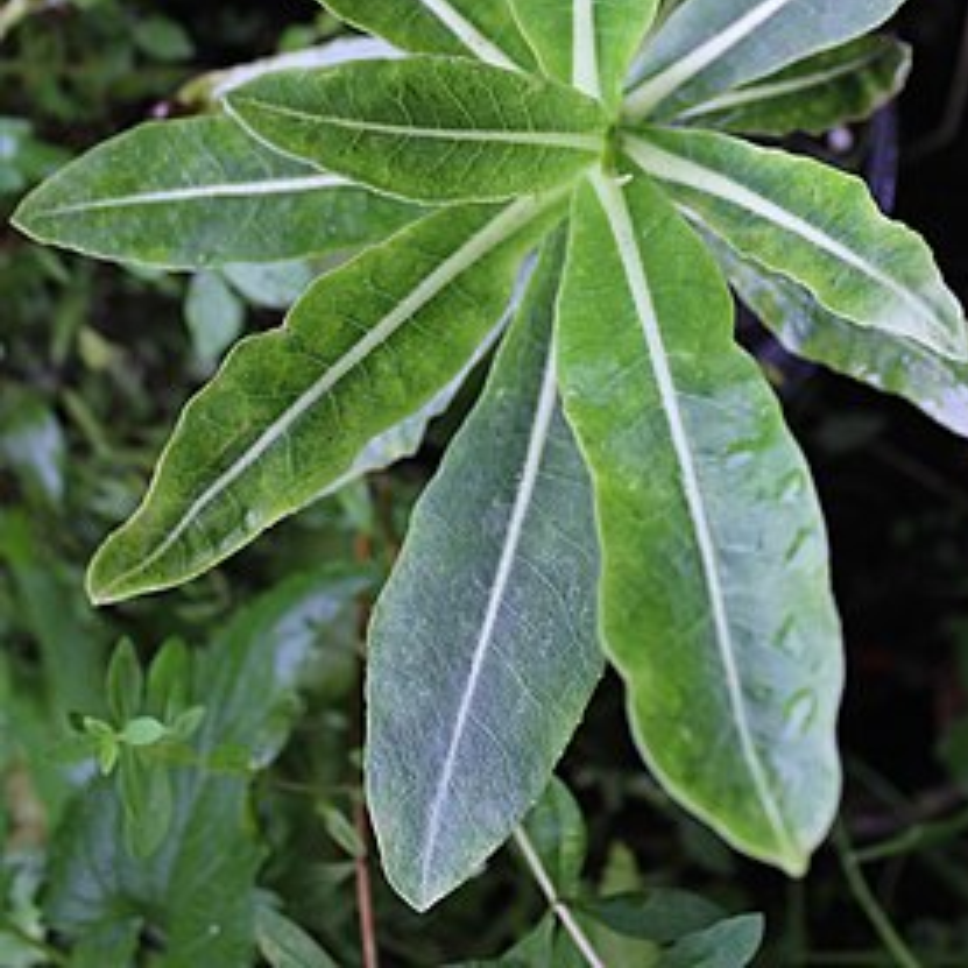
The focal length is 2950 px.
From the viewpoint of this photo, the pale midrib at (693, 494) is 45 centimetres away.
The actual distance between the pale midrib at (693, 494) and the rosette of leaves at (553, 179) is close to 6 centimetres.
The range from the camera to the rosette of leaves is 48 centimetres.
The distance from the camera to the green leaf at (700, 532) is 44 centimetres.
The camera depth at the spot at pixel (959, 400) is 48 centimetres.
The Euclidean distance from the spot at pixel (662, 172) to the green leaf at (700, 532) measures 7 centimetres.
The camera depth at the spot at pixel (662, 172) is 49 centimetres.
Straight-line distance, the spot at pixel (379, 120) to the spot at pixel (959, 400): 11 centimetres.
